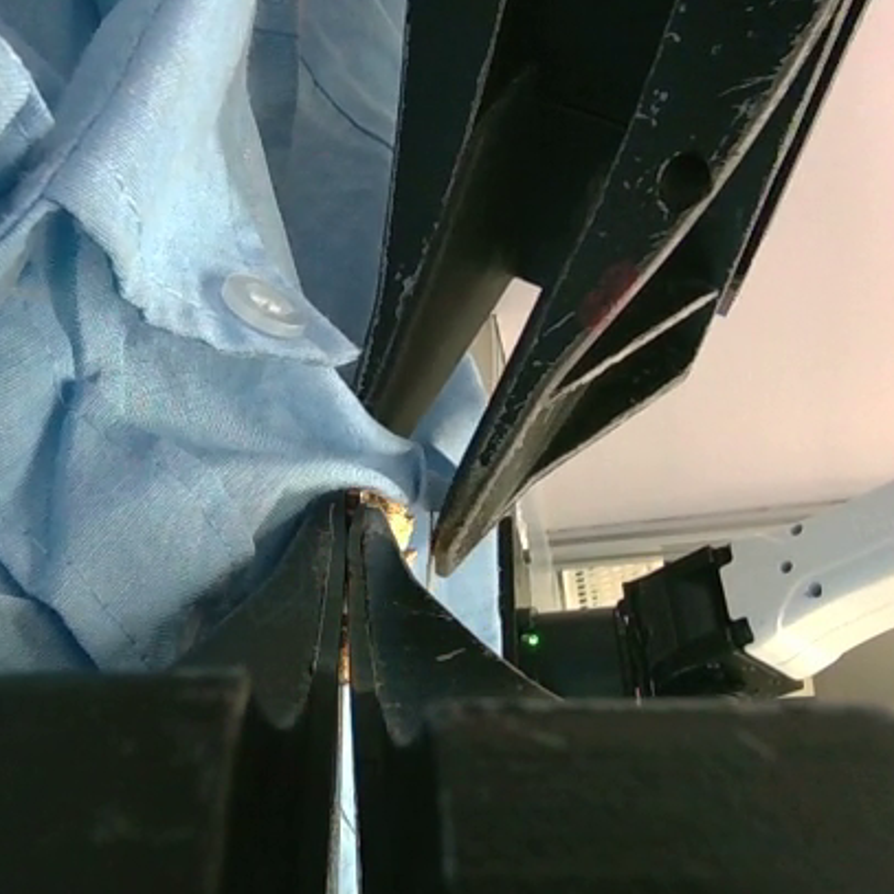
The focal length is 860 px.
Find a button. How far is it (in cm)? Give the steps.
Location: (273, 310)
Edges: (222, 286), (303, 326)
Size in pixels = sqrt((303 - 222)^2 + (326 - 286)^2) = 90 px
Real size: about 1.3 cm
Distance from the camera = focal length * real size / size in pixels = 860 * 1.3 / 90 = 12.4 cm
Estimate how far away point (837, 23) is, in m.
0.141
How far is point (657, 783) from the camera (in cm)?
3.1
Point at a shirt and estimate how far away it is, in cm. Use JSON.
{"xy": [9, 200], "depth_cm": 9.7}
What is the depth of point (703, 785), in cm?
3.1
